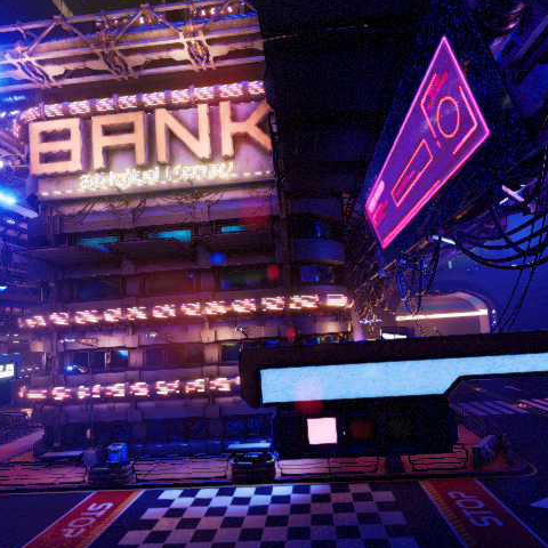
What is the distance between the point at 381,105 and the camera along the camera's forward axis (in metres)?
13.9

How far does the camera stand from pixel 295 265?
23.5 metres

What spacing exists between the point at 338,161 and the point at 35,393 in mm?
22812

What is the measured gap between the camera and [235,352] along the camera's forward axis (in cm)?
2336

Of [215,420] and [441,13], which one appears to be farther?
[215,420]

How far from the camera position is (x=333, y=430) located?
5.23 m

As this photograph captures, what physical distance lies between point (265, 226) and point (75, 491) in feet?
60.2

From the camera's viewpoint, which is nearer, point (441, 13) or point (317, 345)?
point (317, 345)

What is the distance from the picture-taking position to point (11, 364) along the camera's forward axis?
12.6m

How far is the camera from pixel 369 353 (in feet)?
17.2

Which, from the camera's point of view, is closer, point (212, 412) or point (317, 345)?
point (317, 345)

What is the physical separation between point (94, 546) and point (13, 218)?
96.9 feet

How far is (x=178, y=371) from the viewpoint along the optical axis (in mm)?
22828

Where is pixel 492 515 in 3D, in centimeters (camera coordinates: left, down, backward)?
(-843, 932, -1306)

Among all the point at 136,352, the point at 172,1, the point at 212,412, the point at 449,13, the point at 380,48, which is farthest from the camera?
the point at 172,1

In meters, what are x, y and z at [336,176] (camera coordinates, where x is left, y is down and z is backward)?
(-3.44, -5.27, -20.63)

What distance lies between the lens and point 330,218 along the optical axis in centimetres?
2497

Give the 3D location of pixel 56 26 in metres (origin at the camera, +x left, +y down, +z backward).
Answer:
(15.81, -17.80, -28.84)

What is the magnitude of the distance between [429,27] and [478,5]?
110 centimetres

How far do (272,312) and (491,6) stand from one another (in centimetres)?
1705

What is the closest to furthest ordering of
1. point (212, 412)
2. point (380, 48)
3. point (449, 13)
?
point (449, 13), point (380, 48), point (212, 412)

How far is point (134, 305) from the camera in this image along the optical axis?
23610 millimetres

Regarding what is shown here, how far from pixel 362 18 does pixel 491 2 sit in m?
3.46
